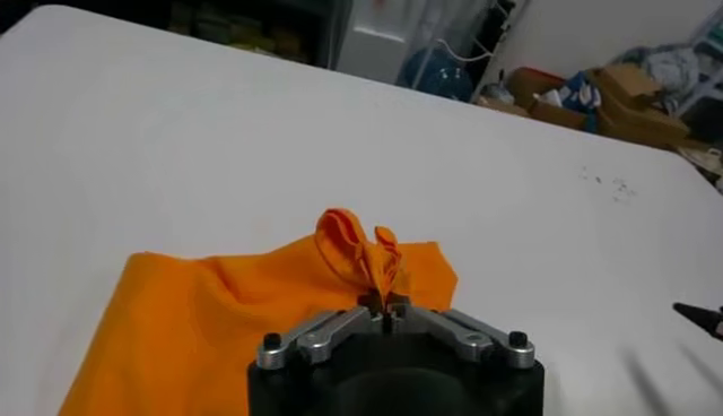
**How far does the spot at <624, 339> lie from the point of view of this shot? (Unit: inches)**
16.1 in

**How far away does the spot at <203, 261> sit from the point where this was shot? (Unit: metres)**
0.296 m

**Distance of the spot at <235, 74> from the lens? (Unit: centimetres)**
51.3 cm

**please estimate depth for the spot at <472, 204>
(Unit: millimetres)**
486 mm

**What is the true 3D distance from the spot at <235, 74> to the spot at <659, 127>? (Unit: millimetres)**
2404 mm

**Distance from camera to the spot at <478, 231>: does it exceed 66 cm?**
no

